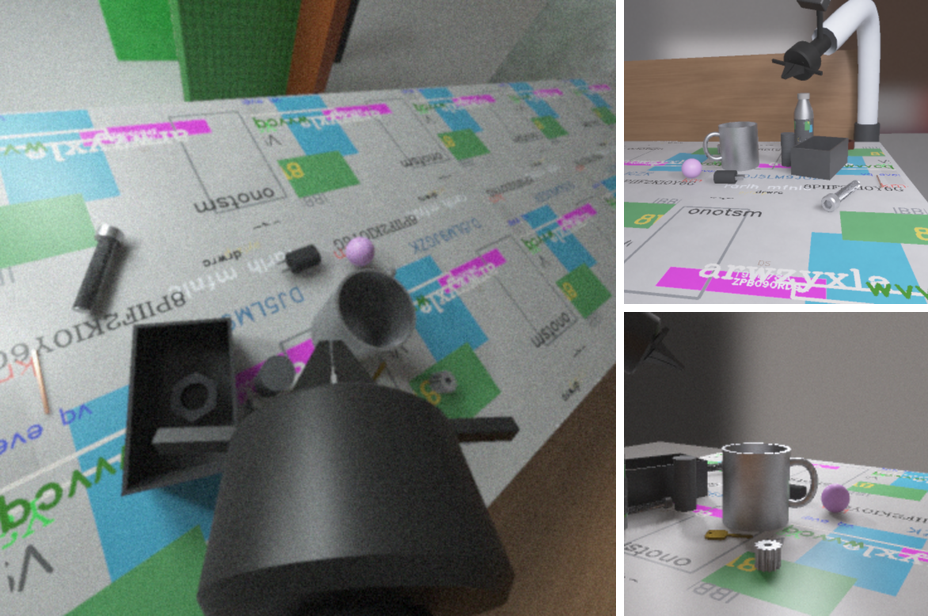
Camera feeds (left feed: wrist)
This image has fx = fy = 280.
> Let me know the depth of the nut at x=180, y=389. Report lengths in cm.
27.3
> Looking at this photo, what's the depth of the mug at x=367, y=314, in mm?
364
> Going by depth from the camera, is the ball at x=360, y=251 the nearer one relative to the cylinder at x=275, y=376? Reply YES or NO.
NO
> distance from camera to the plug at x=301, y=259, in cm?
35.5
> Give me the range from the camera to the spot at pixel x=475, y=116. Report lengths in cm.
64.4
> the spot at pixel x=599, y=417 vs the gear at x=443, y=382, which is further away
spot at pixel x=599, y=417
